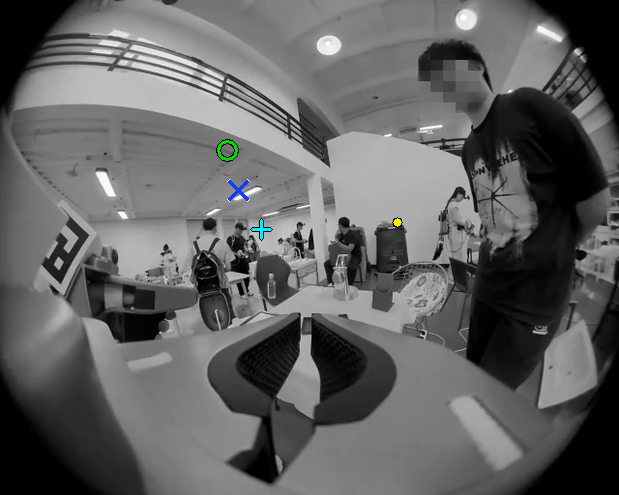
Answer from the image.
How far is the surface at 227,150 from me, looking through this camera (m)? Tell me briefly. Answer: I'd estimate 2.03 m.
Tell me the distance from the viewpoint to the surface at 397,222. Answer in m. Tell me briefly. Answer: 2.77 m or so.
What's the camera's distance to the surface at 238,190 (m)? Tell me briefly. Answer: Estimated at 3.91 m.
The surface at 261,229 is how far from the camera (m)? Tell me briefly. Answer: The depth is 5.97 m.
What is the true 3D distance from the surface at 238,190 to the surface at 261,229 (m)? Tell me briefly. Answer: Just about 2.27 m.
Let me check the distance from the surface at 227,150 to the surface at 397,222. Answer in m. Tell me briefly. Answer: Roughly 3.49 m.
